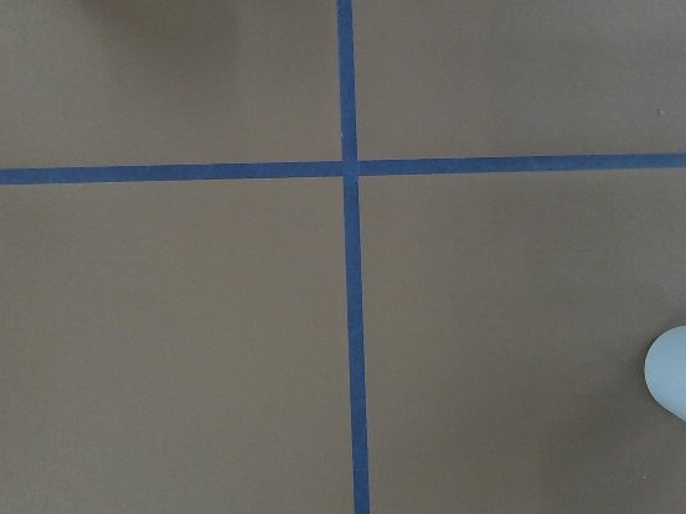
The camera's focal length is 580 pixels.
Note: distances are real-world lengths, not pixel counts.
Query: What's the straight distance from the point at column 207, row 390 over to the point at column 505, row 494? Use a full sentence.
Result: The estimated distance from the point at column 505, row 494 to the point at column 207, row 390 is 0.203 meters.
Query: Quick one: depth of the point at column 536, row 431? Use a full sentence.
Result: The range from the camera to the point at column 536, row 431 is 0.376 meters.
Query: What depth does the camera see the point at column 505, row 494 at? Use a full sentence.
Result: The point at column 505, row 494 sits 0.374 meters from the camera.
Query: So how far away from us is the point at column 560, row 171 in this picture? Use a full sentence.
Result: The camera is separated from the point at column 560, row 171 by 0.379 meters.
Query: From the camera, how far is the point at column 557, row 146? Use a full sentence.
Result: The range from the camera to the point at column 557, row 146 is 0.379 meters.
